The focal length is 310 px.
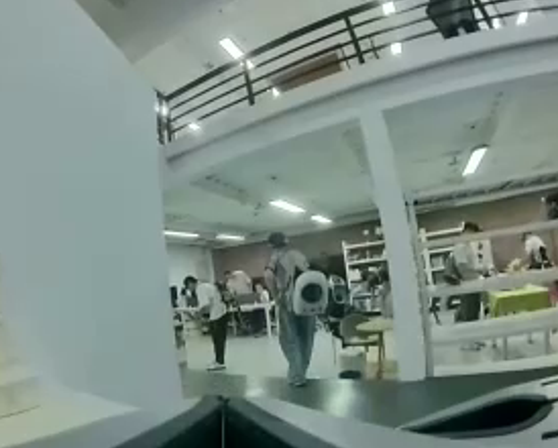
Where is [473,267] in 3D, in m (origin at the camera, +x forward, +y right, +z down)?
(3.779, 2.552, 0.529)

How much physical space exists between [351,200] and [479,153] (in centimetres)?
263.9

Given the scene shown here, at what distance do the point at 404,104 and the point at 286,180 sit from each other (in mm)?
2480

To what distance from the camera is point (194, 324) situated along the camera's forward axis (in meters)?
5.035

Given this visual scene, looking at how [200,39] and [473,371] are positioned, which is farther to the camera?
[200,39]

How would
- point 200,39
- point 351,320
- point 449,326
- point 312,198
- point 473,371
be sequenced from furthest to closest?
point 312,198 > point 200,39 > point 351,320 > point 449,326 > point 473,371

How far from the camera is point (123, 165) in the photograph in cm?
116.8

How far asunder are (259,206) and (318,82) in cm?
293.6

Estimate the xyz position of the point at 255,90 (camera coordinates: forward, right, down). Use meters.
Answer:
(3.585, -0.248, -1.616)

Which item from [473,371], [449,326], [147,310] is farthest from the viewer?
[449,326]

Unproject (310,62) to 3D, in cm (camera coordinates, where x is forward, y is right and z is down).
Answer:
(330.5, 39.2, -181.2)

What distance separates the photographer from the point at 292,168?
14.406ft

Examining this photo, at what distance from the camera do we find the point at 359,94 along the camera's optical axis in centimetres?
284.7

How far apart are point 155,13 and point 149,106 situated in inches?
158.19

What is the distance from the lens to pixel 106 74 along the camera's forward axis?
115.6 centimetres

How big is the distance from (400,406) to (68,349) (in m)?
2.136

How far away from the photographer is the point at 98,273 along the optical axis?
37.39 inches

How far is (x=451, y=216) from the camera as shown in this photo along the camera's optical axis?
4978 mm

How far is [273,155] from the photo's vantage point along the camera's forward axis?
12.071 ft

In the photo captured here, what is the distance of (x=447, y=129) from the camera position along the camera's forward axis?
3554 millimetres

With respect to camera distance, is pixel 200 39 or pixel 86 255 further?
pixel 200 39

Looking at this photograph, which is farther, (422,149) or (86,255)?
(422,149)

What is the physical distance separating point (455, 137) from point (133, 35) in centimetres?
507.0
